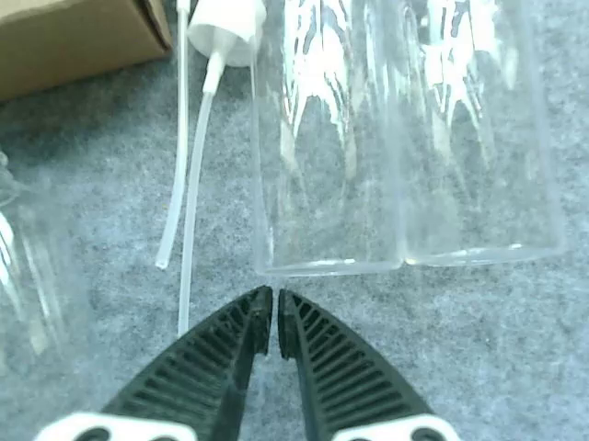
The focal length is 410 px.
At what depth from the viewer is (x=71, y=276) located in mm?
139

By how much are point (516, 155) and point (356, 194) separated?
5.6 cm

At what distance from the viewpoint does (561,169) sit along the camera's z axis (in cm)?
14.2

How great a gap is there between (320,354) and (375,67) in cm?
10.1

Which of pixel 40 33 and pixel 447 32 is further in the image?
pixel 447 32

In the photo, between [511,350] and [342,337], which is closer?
[342,337]

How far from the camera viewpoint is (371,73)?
0.484 ft

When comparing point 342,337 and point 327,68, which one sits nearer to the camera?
point 342,337

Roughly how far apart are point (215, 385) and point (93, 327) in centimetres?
7.1

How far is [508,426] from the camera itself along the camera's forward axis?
0.130m

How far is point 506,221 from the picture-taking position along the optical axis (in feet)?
0.457

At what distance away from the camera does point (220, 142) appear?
14.5 centimetres

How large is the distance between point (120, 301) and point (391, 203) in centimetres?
9.6

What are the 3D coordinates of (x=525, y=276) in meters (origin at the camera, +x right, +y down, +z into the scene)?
(0.072, 0.018, 0.137)

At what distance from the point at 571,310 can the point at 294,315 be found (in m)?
0.092

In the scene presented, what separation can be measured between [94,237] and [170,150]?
0.039 m

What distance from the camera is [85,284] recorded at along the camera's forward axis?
0.455 feet

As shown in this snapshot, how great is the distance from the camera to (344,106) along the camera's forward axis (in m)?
0.146

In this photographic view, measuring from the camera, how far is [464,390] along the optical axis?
0.132 m

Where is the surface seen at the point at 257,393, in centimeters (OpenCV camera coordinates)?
(-1.5, 5.5, 13.3)

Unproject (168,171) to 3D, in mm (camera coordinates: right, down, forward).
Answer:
(-47, -17, 144)
